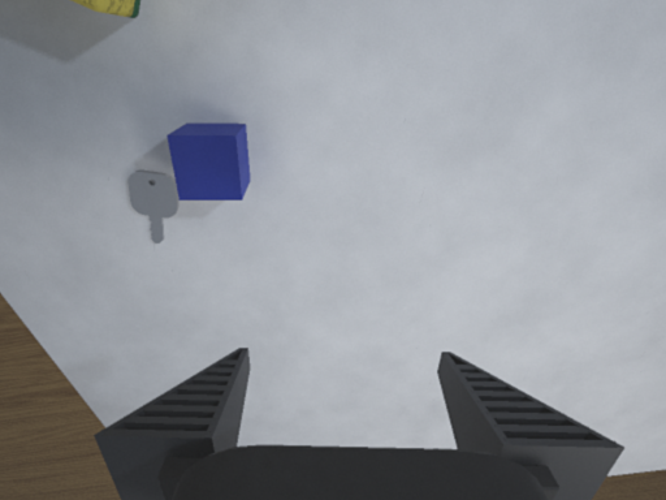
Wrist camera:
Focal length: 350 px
| camera depth of the block at x=210, y=162 (centimetres) | 17 |
| the key at x=154, y=198 depth (centimetres) | 21 |
| sensor-to-point at x=419, y=228 distance (centimetres) | 24 |
| the point at x=230, y=237 depth estimate (centimetres) | 23 |
| closer to viewer the point at x=70, y=353 vs the point at x=9, y=457 | point at x=70, y=353 |
| Distance (the point at x=208, y=186, the key at x=154, y=198) (centimetres) | 5 |
| the point at x=70, y=353 ↔ the block at x=210, y=162 distance (centimetres) | 22 |
